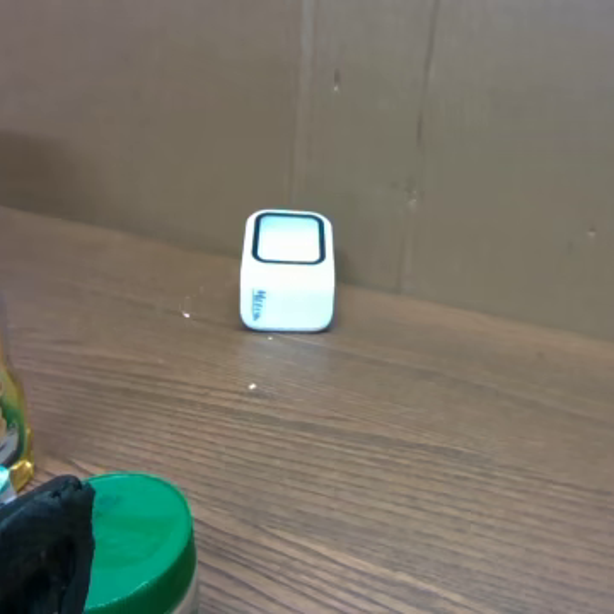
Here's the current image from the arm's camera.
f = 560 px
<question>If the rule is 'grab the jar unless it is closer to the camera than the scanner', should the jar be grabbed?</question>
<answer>no</answer>
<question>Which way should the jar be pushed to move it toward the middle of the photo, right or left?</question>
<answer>right</answer>
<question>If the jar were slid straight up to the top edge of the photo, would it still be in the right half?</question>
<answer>no</answer>
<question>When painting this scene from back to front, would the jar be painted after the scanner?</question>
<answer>yes</answer>
